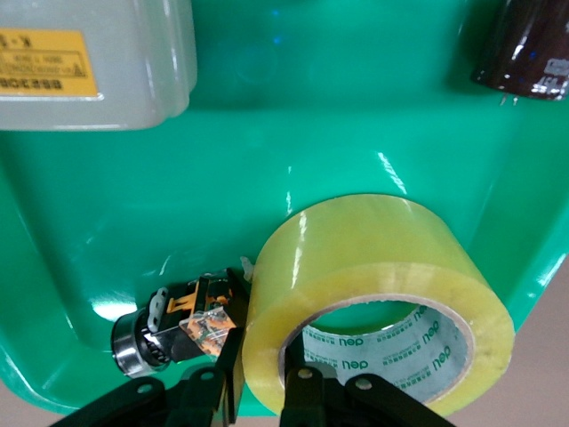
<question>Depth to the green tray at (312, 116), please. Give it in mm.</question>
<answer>134 millimetres from the camera.</answer>
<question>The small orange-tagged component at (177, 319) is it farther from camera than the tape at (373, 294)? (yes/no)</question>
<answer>yes</answer>
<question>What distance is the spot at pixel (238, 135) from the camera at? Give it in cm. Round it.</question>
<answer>The depth is 14 centimetres.</answer>
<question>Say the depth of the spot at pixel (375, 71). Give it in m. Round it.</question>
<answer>About 0.12 metres from the camera.</answer>
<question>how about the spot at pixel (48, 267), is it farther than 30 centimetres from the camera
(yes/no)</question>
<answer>no</answer>
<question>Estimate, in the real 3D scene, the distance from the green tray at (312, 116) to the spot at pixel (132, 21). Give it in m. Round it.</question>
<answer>That's roughly 0.07 metres.</answer>
